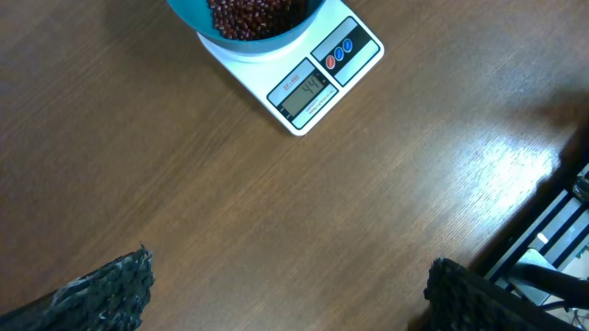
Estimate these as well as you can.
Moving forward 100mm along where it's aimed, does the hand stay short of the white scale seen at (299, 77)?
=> Yes.
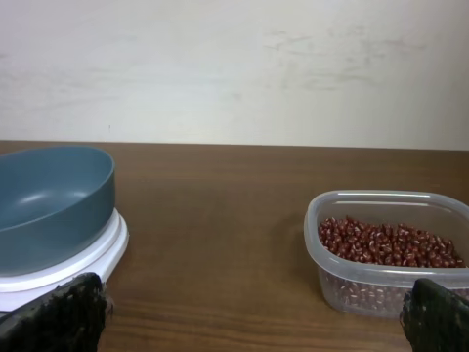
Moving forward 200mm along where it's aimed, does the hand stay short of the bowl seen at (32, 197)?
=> Yes.
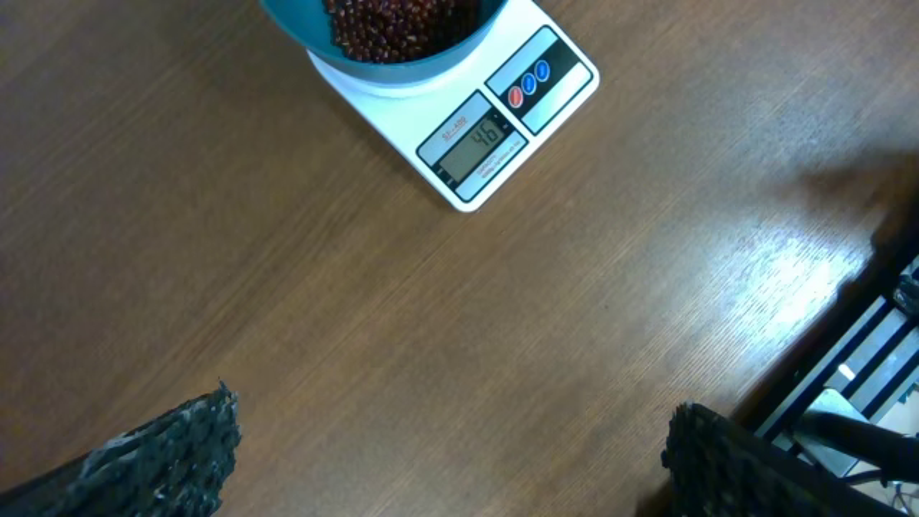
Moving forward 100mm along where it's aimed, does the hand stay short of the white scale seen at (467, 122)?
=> Yes.
